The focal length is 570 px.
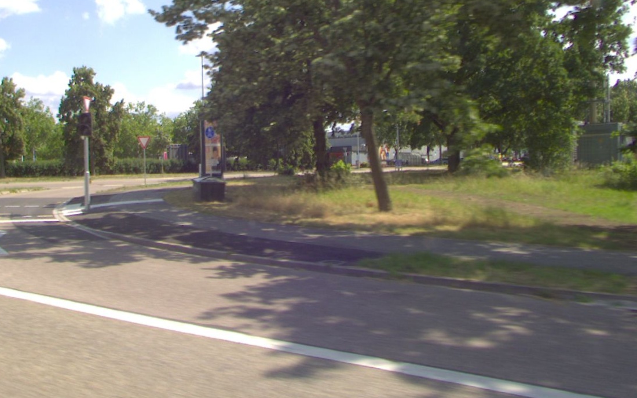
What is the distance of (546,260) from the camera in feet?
31.6

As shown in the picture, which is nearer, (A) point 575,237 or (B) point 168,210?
(A) point 575,237

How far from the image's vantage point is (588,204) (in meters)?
19.1

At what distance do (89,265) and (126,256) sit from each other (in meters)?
1.08

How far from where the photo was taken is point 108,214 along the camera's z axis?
16575mm

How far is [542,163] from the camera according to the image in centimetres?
3649

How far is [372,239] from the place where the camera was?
11.5m

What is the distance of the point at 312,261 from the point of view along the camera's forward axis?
932cm

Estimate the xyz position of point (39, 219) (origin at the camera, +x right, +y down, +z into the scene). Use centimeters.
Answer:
(-821, 60, 1581)

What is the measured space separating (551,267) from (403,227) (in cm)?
443

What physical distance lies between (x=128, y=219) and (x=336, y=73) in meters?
6.67

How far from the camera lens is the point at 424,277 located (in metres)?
8.18

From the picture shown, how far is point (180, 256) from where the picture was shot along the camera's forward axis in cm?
988

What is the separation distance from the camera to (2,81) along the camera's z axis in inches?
2024

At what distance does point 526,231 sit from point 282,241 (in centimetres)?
508

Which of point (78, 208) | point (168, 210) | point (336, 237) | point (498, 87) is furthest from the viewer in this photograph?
point (498, 87)

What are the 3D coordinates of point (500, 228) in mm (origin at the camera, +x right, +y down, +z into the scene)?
(3778, 584, 12844)

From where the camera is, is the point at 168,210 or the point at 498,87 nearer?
the point at 168,210

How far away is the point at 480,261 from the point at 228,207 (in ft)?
30.2

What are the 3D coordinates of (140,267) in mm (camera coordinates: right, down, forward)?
(-2812, 1042, 8726)

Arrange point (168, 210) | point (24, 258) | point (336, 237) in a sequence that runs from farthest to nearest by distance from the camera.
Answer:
1. point (168, 210)
2. point (336, 237)
3. point (24, 258)

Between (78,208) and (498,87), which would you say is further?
(498,87)

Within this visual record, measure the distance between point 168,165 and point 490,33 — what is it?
225 ft
